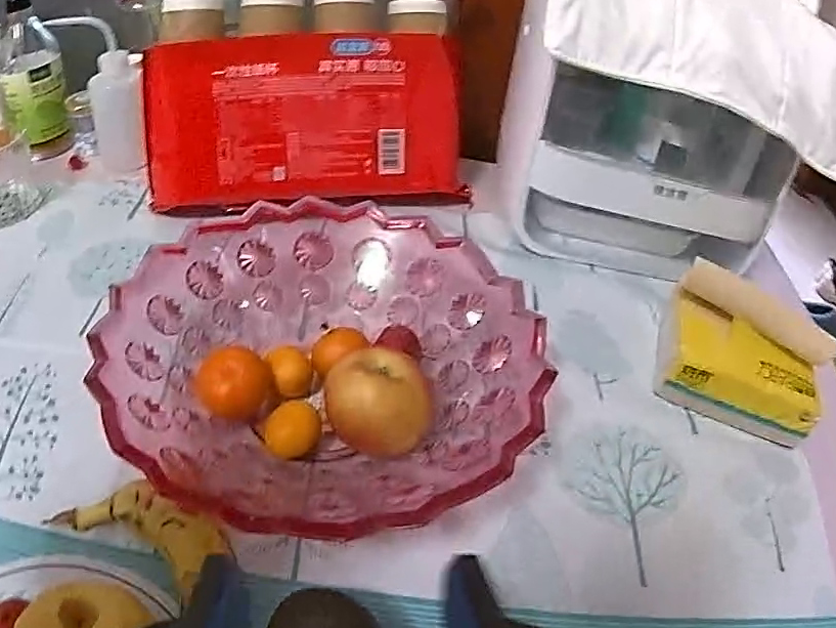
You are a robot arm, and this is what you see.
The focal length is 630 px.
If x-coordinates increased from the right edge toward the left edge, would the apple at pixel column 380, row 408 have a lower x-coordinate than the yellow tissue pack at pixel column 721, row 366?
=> No.
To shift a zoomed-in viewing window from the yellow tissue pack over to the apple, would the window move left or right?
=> Left.
